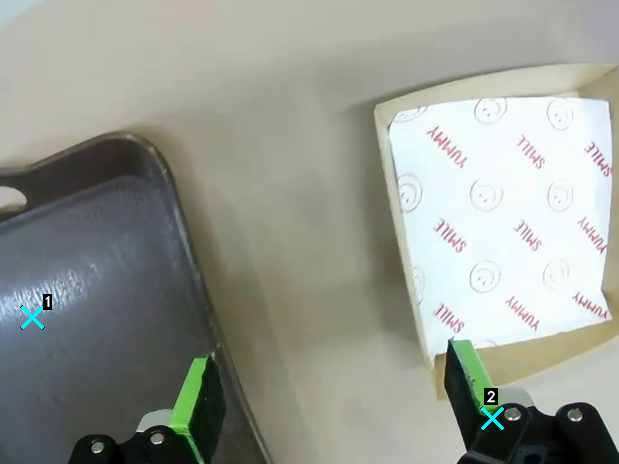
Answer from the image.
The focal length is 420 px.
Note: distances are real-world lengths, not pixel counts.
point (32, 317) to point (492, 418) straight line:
25.7 cm
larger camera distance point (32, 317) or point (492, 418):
Point (32, 317)
